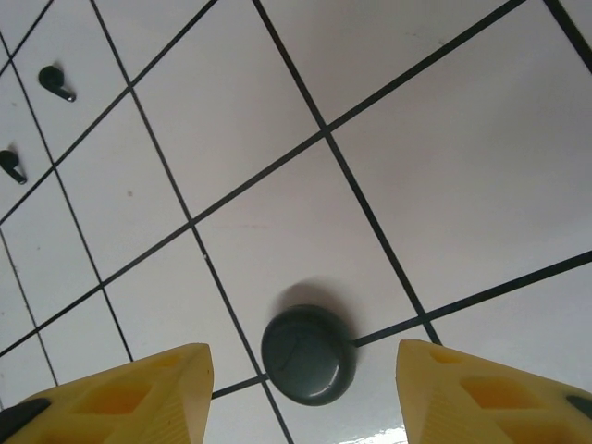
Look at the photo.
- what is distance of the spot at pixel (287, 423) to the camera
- It's 0.204 meters away.
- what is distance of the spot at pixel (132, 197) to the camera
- It's 0.244 meters away.
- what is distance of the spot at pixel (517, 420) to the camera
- It's 0.056 meters away.
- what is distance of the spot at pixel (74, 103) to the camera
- It's 0.262 meters away.
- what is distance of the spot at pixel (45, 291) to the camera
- It's 0.297 meters away.
